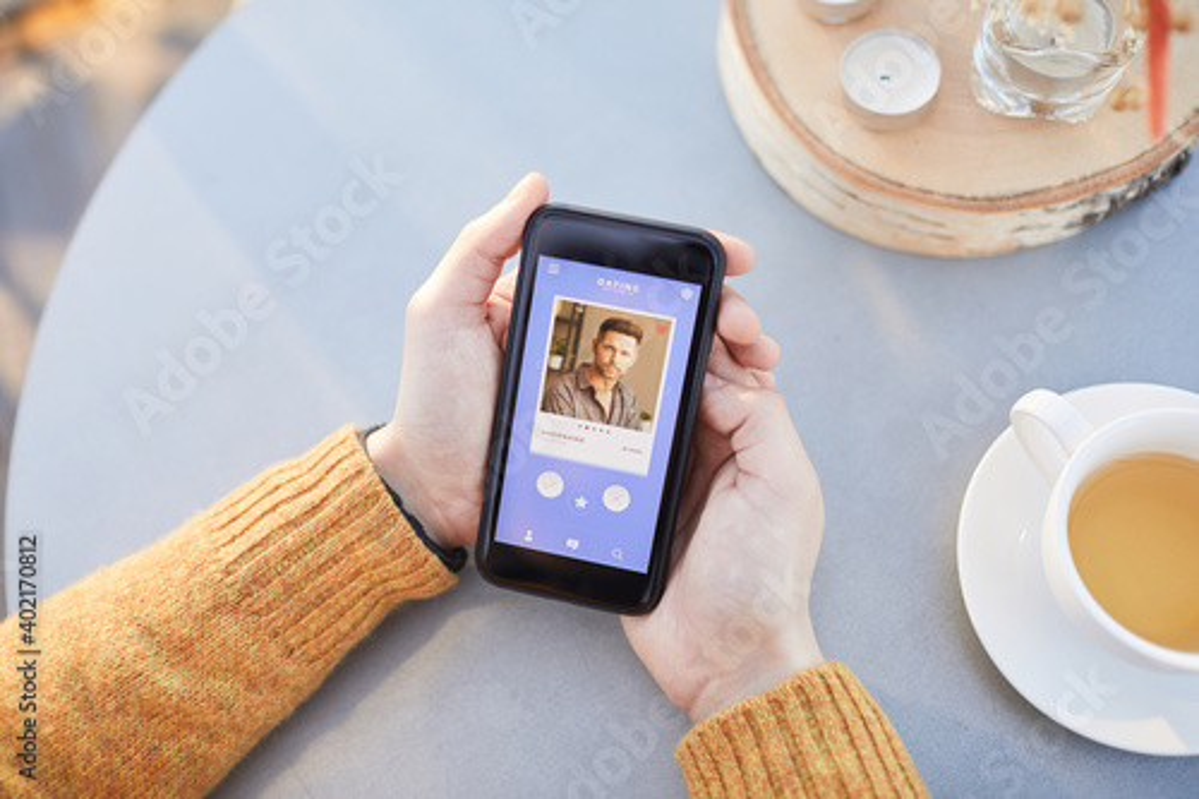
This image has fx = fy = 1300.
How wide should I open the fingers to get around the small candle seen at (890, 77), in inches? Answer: 1.5 inches
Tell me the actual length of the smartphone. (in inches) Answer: 5.5 inches
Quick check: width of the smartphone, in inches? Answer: 2.8 inches
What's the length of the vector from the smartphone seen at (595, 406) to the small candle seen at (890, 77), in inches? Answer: 6.6 inches
